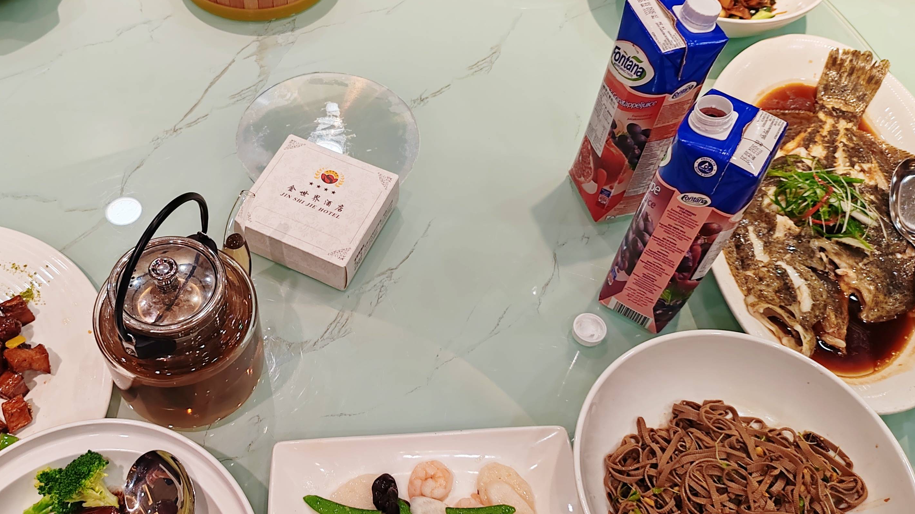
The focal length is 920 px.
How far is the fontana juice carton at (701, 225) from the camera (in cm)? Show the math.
Endpoints: (748, 103), (634, 321)
Actual span ≈ 21.7 cm
Span in the image = √((748 − 634)² + (321 − 103)²) = 246 px
Distance = focal length × actual span / span in the image = 920 × 21.7 / 246 = 81.2 cm
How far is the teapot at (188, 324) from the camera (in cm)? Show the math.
Endpoints: (182, 193), (182, 428)
Actual span ≈ 20.0 cm
Span in the image = 428 − 193 = 235 px
Distance = focal length × actual span / span in the image = 920 × 20.0 / 235 = 78.3 cm
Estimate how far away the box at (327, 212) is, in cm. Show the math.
Endpoints: (254, 183), (377, 236)
Actual span ≈ 13.7 cm
Span in the image = √((377 − 254)² + (236 − 183)²) = 134 px
Distance = focal length × actual span / span in the image = 920 × 13.7 / 134 = 94.1 cm
